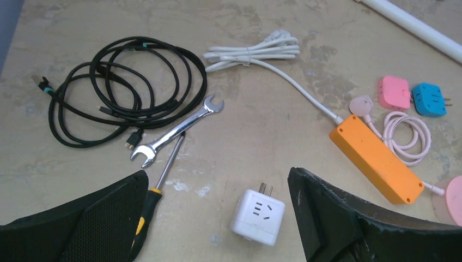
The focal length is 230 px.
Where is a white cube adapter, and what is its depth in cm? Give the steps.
Position in the image: (257, 217)
Endpoints: (237, 205), (282, 219)
Apparent size = sqrt((282 - 237)^2 + (219 - 205)^2) = 47 px
Real size: about 5.9 cm
Distance from the camera = focal length * real size / apparent size = 230 * 5.9 / 47 = 28.9 cm
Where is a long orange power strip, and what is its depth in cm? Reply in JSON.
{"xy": [376, 158], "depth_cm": 37.2}
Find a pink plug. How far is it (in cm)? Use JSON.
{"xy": [360, 105], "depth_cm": 43.1}
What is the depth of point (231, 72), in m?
0.430
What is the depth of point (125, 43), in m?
0.419
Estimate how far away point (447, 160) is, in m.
0.423
